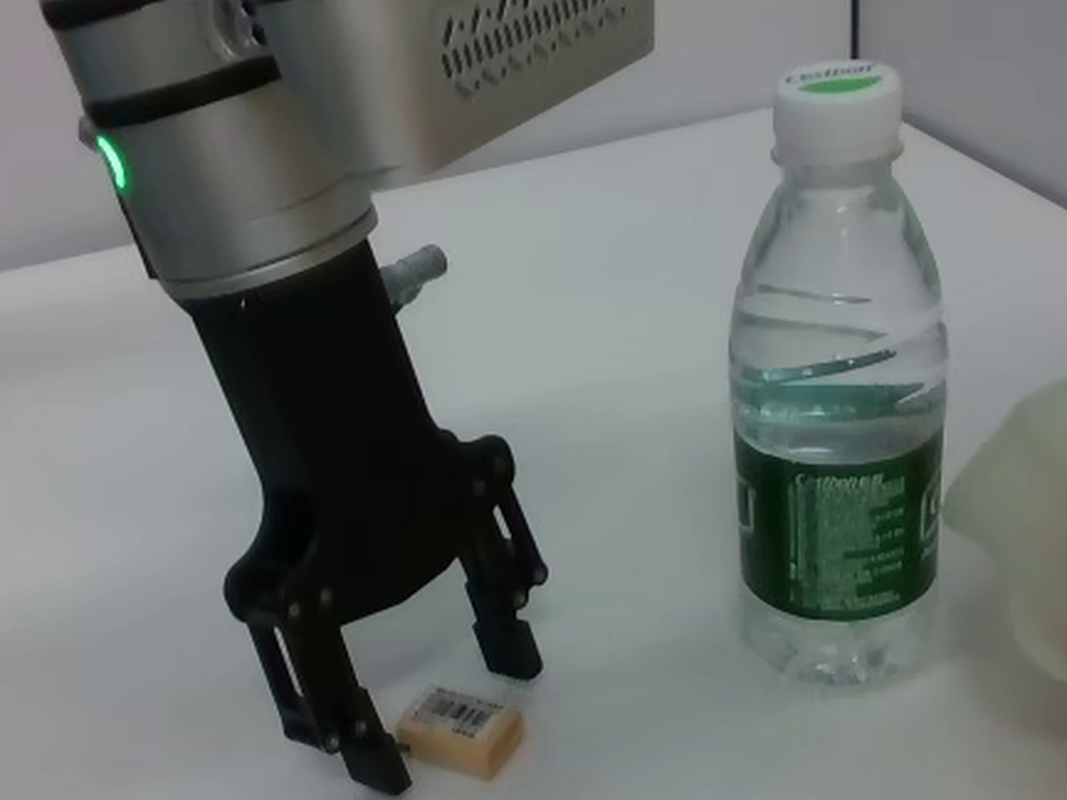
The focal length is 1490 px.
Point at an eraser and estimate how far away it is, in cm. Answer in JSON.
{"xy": [458, 729], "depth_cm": 43.8}
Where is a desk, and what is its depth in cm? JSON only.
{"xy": [20, 672], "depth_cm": 50.0}
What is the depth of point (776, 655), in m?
0.457
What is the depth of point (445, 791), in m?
0.432
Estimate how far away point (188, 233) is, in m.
0.334
